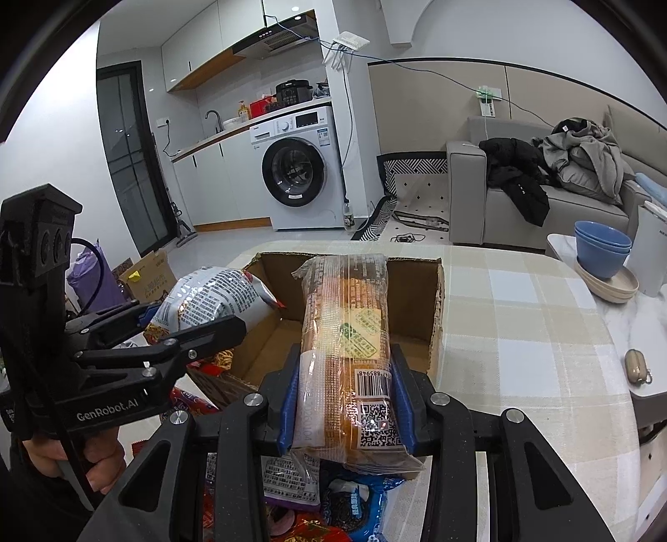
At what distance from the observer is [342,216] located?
6.263ft

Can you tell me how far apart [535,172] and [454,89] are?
102.8 centimetres

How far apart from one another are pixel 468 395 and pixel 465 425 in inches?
8.22

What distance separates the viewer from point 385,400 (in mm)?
93

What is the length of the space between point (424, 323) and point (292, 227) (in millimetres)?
1996

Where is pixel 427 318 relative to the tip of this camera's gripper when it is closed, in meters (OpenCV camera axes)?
(0.089, -0.003, 0.143)

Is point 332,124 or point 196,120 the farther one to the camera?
point 196,120

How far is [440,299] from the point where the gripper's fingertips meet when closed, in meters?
0.106

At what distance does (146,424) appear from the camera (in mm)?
239

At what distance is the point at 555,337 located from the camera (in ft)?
0.856

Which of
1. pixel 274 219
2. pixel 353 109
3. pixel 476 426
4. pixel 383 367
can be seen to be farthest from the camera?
pixel 274 219

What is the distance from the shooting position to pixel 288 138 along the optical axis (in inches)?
62.69

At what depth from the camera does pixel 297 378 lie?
9.8 centimetres

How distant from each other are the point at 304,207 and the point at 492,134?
1.667 metres

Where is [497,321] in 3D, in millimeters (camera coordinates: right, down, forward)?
(210, 46, 309)

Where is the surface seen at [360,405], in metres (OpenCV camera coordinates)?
(0.006, 0.045, 0.091)

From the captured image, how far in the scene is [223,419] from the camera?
0.066 meters

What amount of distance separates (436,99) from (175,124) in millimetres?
2744

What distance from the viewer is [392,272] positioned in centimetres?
25.4

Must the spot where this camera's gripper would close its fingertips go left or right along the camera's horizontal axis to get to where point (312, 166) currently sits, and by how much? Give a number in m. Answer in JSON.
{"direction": "left", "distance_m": 0.237}

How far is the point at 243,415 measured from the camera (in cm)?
6.8

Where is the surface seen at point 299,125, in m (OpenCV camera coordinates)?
(-0.327, -1.168, 1.540)

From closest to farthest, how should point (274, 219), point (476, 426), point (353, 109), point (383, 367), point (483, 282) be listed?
point (476, 426)
point (383, 367)
point (483, 282)
point (353, 109)
point (274, 219)

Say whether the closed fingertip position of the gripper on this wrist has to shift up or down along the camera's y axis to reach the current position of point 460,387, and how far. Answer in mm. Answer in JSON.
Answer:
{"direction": "down", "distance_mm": 71}

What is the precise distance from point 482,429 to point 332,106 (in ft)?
6.308

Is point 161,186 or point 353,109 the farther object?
point 161,186

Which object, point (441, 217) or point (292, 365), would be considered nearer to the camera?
point (292, 365)
